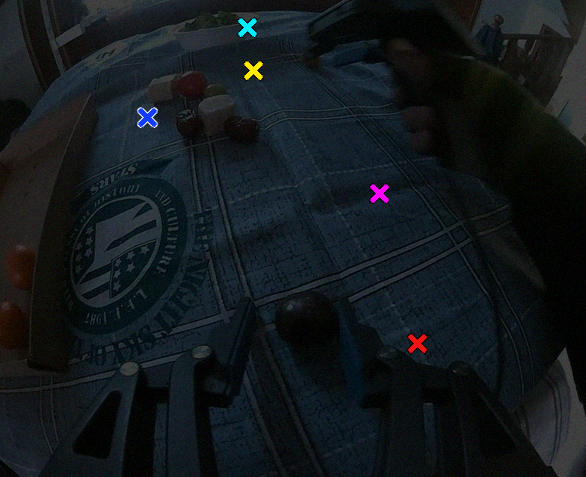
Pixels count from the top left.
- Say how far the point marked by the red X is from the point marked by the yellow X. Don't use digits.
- three hundred twenty-two millimetres
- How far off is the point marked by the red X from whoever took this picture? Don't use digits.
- one hundred twelve millimetres
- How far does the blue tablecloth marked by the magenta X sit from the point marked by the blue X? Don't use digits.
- two hundred thirty-seven millimetres
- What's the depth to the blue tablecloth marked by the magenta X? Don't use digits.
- one hundred sixty-seven millimetres
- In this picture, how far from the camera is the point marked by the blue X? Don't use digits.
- two hundred eight millimetres
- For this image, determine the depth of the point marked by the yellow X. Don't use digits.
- two hundred fifty-eight millimetres
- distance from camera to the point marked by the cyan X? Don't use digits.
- two hundred eighty millimetres
